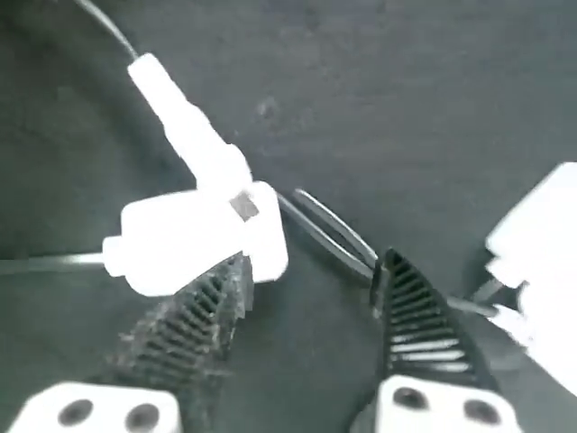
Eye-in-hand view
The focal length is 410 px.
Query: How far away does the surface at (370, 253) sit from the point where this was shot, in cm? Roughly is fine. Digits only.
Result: 16
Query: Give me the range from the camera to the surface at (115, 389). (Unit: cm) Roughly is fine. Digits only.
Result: 8
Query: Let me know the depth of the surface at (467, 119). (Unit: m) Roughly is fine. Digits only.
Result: 0.16
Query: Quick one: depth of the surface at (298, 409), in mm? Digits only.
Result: 189
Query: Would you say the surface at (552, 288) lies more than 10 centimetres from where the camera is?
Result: Yep.
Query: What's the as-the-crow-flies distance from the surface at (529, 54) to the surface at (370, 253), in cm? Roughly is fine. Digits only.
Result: 10
